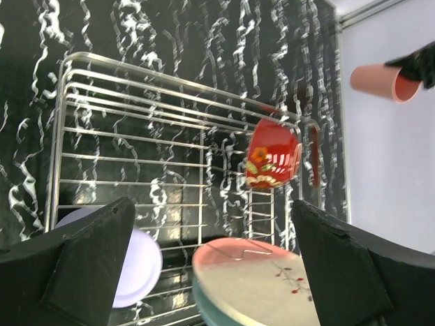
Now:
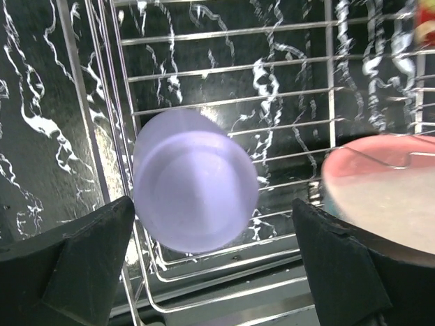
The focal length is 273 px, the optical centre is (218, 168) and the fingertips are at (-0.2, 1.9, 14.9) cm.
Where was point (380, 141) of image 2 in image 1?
[228, 241]
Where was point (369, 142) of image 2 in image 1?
[221, 242]
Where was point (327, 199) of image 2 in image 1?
[196, 281]
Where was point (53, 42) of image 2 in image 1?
out of view
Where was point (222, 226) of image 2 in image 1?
[130, 292]
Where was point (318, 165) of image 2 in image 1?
[188, 257]
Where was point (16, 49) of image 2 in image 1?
out of view
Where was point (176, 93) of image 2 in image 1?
[91, 193]
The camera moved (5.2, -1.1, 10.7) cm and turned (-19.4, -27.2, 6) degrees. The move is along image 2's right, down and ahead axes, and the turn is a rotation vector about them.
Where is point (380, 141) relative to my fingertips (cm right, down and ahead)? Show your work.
In image 1: (228, 241)
Lens distortion: small
Without the rotation = (228, 241) rotated by (19.4, 27.2, -6) degrees = (373, 140)
Shift in x = 373 − 380 = -7 px, too small to triangulate
Estimated depth ≈ 29.2 cm
Right of the camera ≈ 17.5 cm
Down from the camera ≈ -3.0 cm
Offset = (right, down, depth) − fingertips = (17.5, -3.0, 29.2) − (-0.2, 1.9, 14.9) = (17.7, -4.9, 14.3) cm
Between the fingers? no
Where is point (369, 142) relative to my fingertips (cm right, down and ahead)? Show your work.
In image 1: (221, 242)
Lens distortion: small
Without the rotation = (221, 242) rotated by (19.4, 27.2, -6) degrees = (364, 141)
Shift in x = 364 − 369 = -5 px, too small to triangulate
Estimated depth ≈ 28.9 cm
Right of the camera = (x − centre x) × depth / focal length = (369 − 218) × 28.9 / 273 = 16.0 cm
Down from the camera = (y − centre y) × depth / focal length = (142 − 168) × 28.9 / 273 = -2.8 cm
Offset = (right, down, depth) − fingertips = (16.0, -2.8, 28.9) − (-0.2, 1.9, 14.9) = (16.2, -4.7, 14.0) cm
Between the fingers? no
